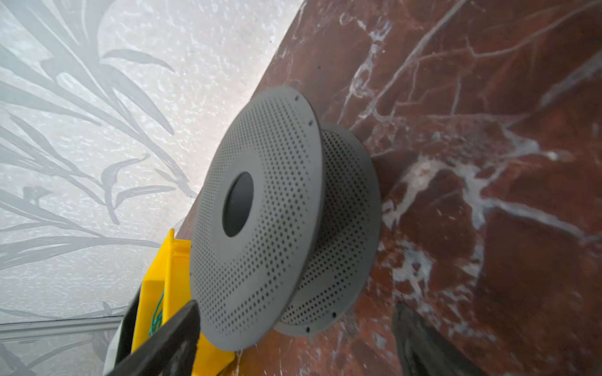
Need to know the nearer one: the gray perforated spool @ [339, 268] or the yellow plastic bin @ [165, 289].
the gray perforated spool
